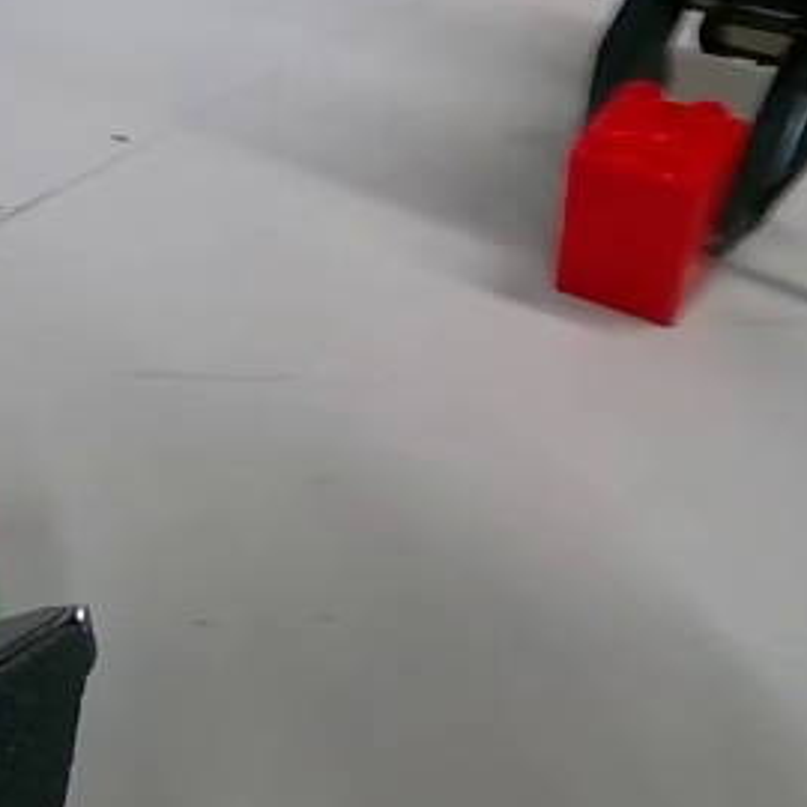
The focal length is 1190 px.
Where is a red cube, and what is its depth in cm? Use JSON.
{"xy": [653, 162], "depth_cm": 25.7}
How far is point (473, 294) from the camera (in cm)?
29.3
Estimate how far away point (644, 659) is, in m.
0.198
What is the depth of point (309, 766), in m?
0.180
